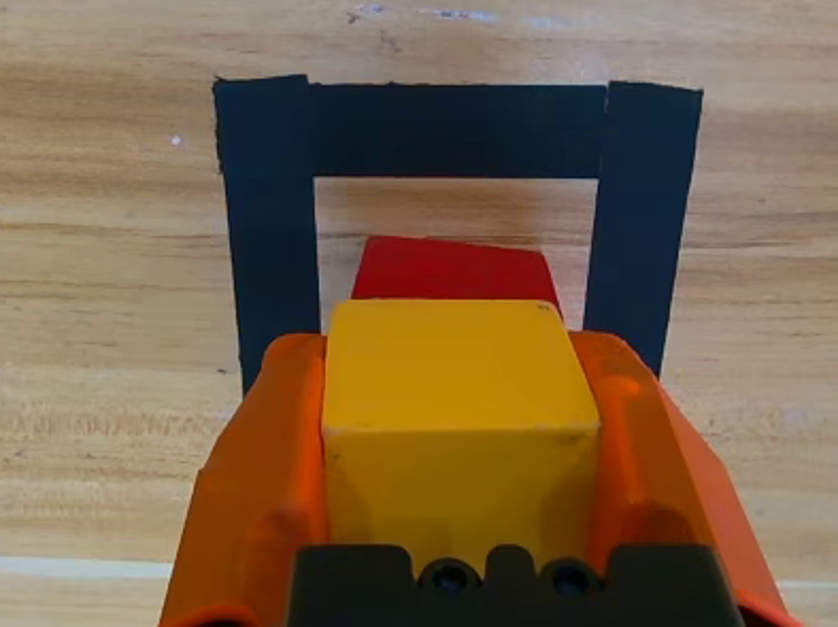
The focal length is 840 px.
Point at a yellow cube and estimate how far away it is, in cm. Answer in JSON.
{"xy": [460, 421], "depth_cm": 11.7}
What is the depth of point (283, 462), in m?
0.108
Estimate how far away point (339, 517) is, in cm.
12.2
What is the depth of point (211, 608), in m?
0.089
